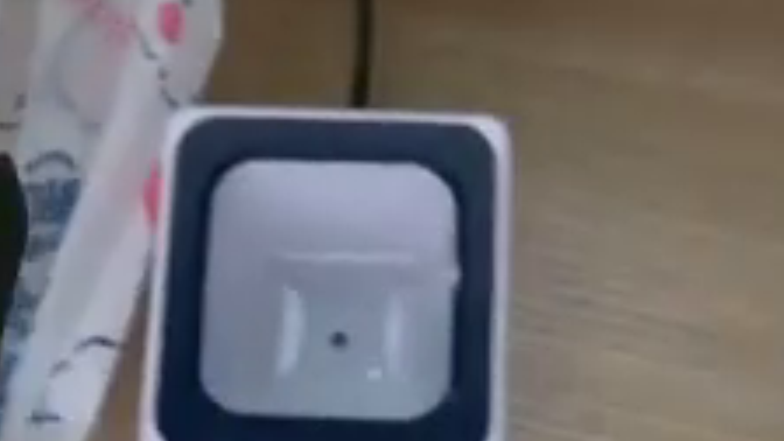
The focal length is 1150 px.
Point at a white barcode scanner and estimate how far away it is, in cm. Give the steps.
Pixel: (323, 376)
Endpoints: (150, 322), (507, 336)
Size in pixels = sqrt((507 - 150)**2 + (336 - 322)**2) = 357 px
Physical size ~ 9.4 cm
Distance from the camera = focal length * physical size / size in pixels = 1150 * 9.4 / 357 = 30.3 cm
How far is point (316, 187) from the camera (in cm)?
32.1
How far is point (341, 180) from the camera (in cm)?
32.2
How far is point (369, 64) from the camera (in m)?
0.395
